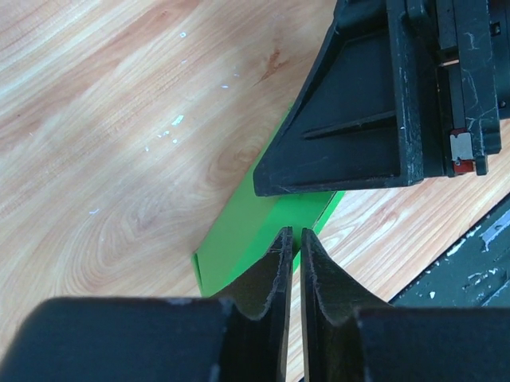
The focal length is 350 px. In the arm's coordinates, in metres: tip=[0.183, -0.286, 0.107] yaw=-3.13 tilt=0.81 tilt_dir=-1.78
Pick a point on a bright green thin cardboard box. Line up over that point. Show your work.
Bright green thin cardboard box: at (254, 216)
Spot straight below the gripper: (265, 203)
Error right in the image ~ -0.015 m
Error up in the image ~ 0.003 m
Image right, in the arm's axes = (cos(yaw), sin(yaw)) = (cos(-3.13), sin(-3.13)) = (-1.000, -0.012)
Image up, in the arm's axes = (-sin(yaw), cos(yaw)) = (0.012, -1.000)
Move = error right * image right + error up * image up = -0.015 * (-1.000, -0.012) + 0.003 * (0.012, -1.000) = (0.015, -0.003) m
New position = tip + move = (0.183, -0.286) + (0.015, -0.003) = (0.198, -0.289) m
Length of the move = sqrt(0.015**2 + (-0.003)**2) = 0.015 m
Lined up before moving (within 0.02 m)? 0.015 < 0.02, so yes
